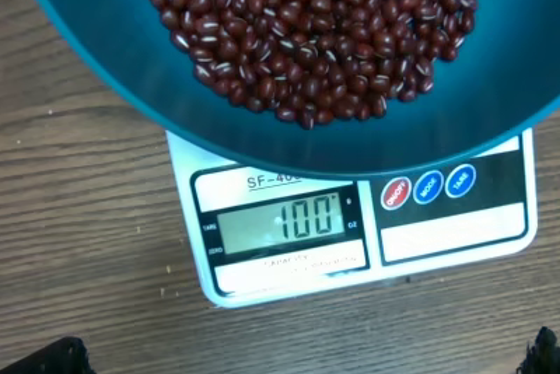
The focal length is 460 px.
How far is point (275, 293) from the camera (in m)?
0.201
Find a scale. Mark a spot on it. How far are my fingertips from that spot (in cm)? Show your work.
Where the fingertips would meet: at (310, 365), depth ≈ 9.5 cm
Scale: at (293, 237), depth ≈ 19.6 cm
Forward = object depth - fingertip depth = 19.6 - 9.5 = 10.1 cm
Right of the fingertips ≈ -0.8 cm
Down from the fingertips ≈ -1.9 cm
Total distance = sqrt(forward^2 + right^2 + down^2) = sqrt(10.1^2 + (-0.8)^2 + (-1.9)^2) = 10.3 cm
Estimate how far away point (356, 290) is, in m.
0.217
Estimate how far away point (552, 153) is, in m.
0.217
